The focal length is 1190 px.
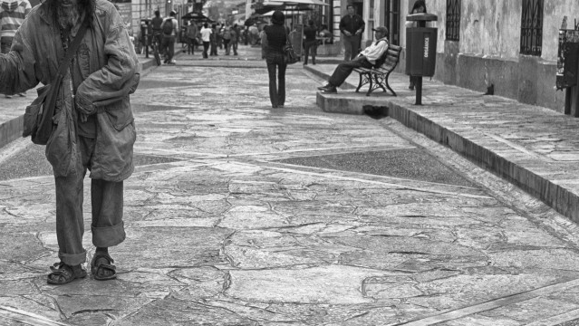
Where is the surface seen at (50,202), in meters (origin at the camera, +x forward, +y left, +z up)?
(8.08, 1.63, -0.27)

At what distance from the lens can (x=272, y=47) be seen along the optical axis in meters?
17.0

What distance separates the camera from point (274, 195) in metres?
8.51

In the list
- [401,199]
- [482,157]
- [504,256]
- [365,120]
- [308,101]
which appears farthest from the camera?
[308,101]

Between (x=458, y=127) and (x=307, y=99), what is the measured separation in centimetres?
720

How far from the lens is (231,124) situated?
14028 millimetres

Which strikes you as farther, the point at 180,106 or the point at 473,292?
the point at 180,106

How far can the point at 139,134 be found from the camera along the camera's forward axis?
42.1 ft

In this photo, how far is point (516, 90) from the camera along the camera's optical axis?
16631mm

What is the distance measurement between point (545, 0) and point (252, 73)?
13.9 metres

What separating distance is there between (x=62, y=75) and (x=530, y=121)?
27.3ft

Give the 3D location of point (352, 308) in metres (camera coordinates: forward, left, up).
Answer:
(5.38, -0.28, -0.65)

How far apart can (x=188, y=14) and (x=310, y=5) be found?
6.87 m

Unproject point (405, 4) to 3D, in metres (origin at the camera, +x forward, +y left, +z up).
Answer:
(25.89, -2.50, 3.42)

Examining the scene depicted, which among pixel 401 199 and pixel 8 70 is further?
pixel 401 199

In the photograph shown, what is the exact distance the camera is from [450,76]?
68.3ft

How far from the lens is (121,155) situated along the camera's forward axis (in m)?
5.70

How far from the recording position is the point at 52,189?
869 cm

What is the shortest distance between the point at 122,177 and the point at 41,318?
91 cm

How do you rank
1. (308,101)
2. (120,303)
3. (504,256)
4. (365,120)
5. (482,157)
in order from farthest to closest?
1. (308,101)
2. (365,120)
3. (482,157)
4. (504,256)
5. (120,303)

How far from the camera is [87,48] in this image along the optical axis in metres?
5.67

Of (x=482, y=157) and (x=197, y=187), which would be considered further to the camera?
(x=482, y=157)

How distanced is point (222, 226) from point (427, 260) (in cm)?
140
